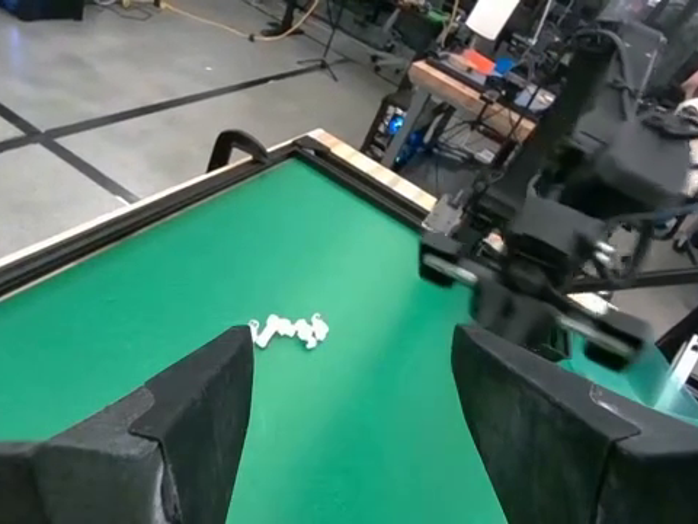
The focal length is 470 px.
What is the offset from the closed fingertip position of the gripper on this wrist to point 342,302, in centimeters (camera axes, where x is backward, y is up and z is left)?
(-52.8, -3.4, 1.1)

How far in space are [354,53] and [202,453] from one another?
15.810ft

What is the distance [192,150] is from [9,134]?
2.478 feet

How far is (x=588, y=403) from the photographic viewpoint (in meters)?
0.070

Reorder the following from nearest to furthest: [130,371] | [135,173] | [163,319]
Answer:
[130,371], [163,319], [135,173]

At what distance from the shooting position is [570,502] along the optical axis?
0.225 feet

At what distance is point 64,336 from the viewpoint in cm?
43.3

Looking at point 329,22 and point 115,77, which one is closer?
point 115,77

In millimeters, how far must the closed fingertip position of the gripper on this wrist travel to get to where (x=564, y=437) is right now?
51

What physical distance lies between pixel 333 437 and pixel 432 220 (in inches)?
19.15

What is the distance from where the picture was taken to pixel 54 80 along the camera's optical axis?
2.229 meters

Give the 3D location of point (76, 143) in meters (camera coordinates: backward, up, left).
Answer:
(-1.901, 0.504, 1.158)

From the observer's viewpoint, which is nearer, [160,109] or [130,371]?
[130,371]

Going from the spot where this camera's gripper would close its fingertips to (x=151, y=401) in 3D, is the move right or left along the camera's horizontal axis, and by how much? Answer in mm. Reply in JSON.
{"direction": "left", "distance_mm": 30}

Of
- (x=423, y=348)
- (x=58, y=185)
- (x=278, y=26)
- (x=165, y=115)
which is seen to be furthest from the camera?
(x=278, y=26)

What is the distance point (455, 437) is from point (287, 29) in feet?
14.009

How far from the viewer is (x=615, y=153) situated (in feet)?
1.165

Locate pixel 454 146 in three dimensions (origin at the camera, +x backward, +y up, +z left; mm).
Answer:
(-3082, 739, -666)

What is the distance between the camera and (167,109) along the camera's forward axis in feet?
7.996

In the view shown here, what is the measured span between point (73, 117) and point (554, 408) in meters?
2.453

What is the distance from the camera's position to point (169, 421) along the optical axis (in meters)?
0.061

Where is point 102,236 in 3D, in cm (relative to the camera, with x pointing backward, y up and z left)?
(-53.9, 3.1, 29.5)

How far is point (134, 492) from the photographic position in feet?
0.160

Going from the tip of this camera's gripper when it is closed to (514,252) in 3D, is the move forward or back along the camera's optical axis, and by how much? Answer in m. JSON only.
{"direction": "forward", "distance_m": 0.285}

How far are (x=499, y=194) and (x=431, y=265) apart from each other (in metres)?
0.084

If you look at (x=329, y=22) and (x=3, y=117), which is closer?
(x=3, y=117)

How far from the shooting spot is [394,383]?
1.842ft
